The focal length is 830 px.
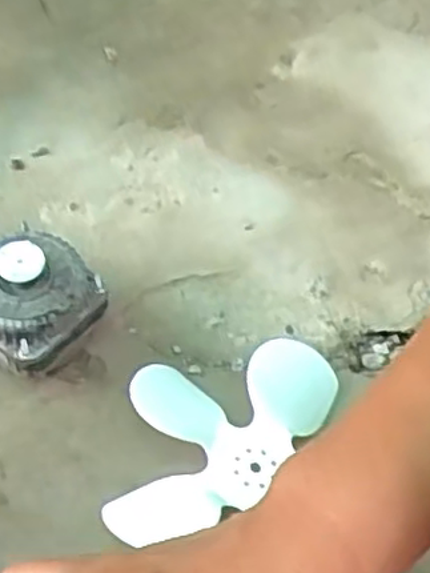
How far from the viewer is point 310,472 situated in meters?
0.287

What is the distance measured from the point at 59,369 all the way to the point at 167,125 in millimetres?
222

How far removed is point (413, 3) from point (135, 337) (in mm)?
404

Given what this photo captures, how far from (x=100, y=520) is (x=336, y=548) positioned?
10.01 inches

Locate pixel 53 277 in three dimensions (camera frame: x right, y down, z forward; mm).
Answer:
(-101, -5, 517)

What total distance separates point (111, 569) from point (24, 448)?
0.875ft

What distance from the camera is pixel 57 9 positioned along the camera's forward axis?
0.734 meters

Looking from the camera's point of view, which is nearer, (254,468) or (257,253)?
(254,468)

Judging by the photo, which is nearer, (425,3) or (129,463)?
(129,463)

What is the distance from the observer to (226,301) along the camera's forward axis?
0.600m

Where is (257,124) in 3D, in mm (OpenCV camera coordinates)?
(33, -126, 677)

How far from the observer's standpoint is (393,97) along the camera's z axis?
0.707 metres

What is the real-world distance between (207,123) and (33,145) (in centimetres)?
13.6

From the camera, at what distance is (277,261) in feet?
2.012

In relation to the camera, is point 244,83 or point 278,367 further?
point 244,83

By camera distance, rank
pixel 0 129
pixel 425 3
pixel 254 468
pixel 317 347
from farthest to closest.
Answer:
1. pixel 425 3
2. pixel 0 129
3. pixel 317 347
4. pixel 254 468

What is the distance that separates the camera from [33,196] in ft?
2.106

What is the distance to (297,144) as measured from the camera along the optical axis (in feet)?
2.213

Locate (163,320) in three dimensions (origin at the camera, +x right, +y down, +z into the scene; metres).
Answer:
(-0.037, 0.024, 0.591)

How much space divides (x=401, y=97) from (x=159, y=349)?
301mm

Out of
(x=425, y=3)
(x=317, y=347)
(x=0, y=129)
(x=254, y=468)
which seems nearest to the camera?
(x=254, y=468)

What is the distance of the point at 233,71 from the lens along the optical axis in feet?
2.312

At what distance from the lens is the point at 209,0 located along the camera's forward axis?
0.766 meters
